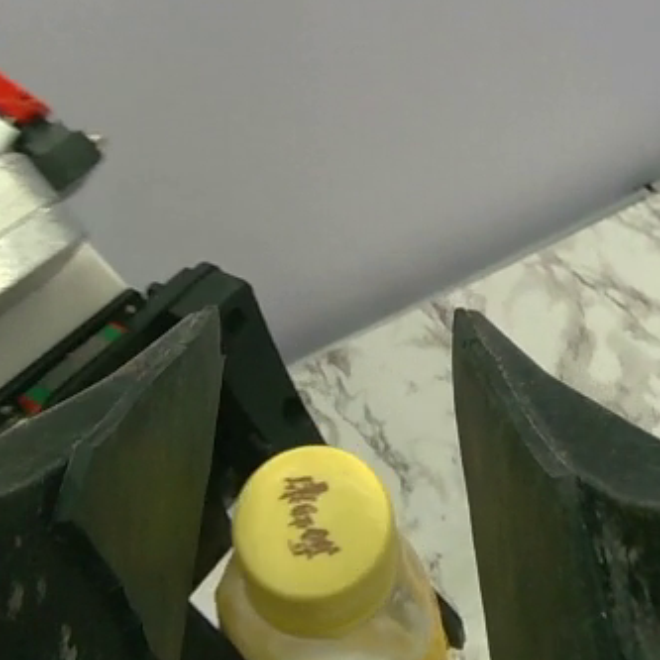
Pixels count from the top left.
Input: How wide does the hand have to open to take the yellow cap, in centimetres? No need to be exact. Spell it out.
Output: three centimetres
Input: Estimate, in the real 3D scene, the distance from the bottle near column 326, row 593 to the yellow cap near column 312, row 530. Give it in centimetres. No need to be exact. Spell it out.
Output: one centimetre
